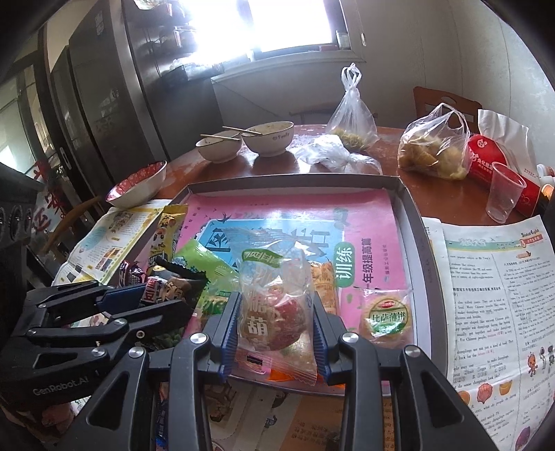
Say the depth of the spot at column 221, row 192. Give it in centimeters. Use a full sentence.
The depth of the spot at column 221, row 192 is 29.7cm.
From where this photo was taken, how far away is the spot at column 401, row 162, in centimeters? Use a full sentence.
The depth of the spot at column 401, row 162 is 30.7cm.
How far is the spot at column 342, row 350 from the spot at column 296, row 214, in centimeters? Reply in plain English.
Straight-line distance, the spot at column 342, row 350 to the spot at column 296, row 214: 18.6cm.
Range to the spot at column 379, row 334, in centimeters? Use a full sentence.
Relative to the camera, the spot at column 379, row 334 sits at a depth of 10.7cm.
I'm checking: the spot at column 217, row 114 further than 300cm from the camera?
Nope
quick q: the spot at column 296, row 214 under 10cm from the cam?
Nope
